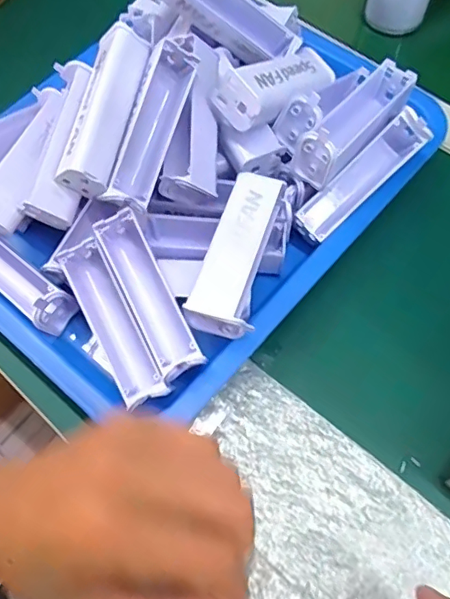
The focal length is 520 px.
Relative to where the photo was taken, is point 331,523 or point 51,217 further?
point 51,217

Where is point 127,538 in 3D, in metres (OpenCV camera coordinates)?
(-0.036, 0.089, 0.186)

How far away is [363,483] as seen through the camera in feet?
0.988

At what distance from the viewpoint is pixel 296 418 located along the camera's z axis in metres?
0.319

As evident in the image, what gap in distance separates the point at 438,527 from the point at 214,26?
1.177 ft

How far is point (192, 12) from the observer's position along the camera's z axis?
37.2 cm

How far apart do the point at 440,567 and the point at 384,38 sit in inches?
18.17

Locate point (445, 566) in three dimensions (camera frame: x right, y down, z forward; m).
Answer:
(0.122, 0.148, 0.281)

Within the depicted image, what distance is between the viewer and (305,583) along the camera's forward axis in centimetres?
27.6

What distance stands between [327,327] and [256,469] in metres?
0.109

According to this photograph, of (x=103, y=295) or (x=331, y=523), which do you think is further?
(x=103, y=295)

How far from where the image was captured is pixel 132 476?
19.5 centimetres

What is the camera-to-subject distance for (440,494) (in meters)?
0.298

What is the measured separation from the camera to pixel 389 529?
0.290 m

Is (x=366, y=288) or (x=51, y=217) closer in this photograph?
(x=51, y=217)

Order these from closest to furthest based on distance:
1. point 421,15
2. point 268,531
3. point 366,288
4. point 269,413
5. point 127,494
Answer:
point 127,494 < point 268,531 < point 269,413 < point 366,288 < point 421,15

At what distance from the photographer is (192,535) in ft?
0.634

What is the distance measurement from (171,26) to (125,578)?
0.381 metres

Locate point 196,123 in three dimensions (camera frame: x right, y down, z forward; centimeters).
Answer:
(-1.8, -11.1, 33.7)

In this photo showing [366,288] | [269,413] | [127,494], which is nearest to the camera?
[127,494]

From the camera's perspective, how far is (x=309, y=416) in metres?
0.319

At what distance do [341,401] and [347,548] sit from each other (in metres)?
0.097

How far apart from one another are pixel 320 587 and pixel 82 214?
265 millimetres
